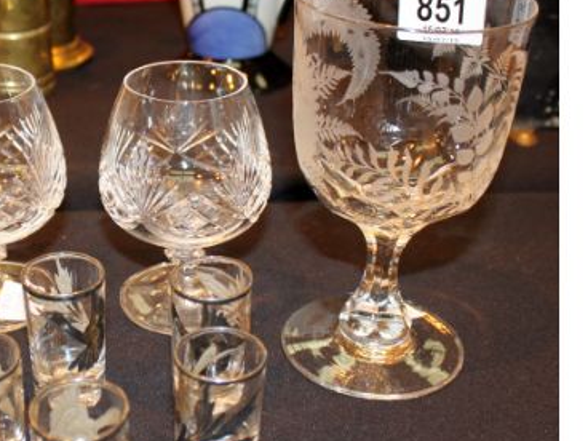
**Question:** Find the true width of the goblet stem seen at (377, 304). Give it in cm.
**Answer:** 2.7 centimetres

**Question:** Which of the two, the goblet foot seen at (363, 371) or the goblet stem seen at (377, 304), is bigger when measured along its longest axis?
**Answer:** the goblet foot

**Question:** Which has more distance from the camera: the etched shot glass seen at (218, 411) or the goblet stem seen at (377, 304)?
**Answer:** the goblet stem

